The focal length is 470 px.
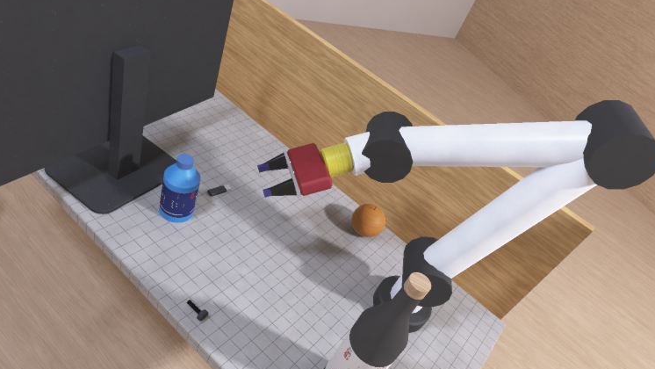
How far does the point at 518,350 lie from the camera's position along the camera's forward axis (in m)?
1.938

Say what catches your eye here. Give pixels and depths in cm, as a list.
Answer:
- bottle (370, 347): 63.3 cm
- monitor (79, 73): 74.0 cm

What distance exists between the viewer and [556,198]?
2.258 ft

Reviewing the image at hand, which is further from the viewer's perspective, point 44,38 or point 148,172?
point 148,172

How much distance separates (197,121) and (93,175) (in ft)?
1.035

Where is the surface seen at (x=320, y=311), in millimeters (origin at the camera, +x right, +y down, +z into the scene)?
(-12, 238, 876)

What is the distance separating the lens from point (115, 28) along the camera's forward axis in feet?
2.461

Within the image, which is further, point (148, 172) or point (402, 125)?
point (148, 172)

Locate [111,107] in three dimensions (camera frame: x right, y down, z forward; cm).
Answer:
(-38.2, -13.6, 83.9)

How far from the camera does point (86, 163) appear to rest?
3.073ft

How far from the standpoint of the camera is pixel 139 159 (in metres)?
0.954

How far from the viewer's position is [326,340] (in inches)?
32.84

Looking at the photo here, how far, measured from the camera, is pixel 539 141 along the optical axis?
67.5 cm

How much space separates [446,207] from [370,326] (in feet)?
1.985

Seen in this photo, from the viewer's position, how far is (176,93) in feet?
3.208

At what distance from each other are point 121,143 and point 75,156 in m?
0.135

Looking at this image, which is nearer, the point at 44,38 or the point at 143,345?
the point at 44,38

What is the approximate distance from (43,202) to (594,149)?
175.4cm
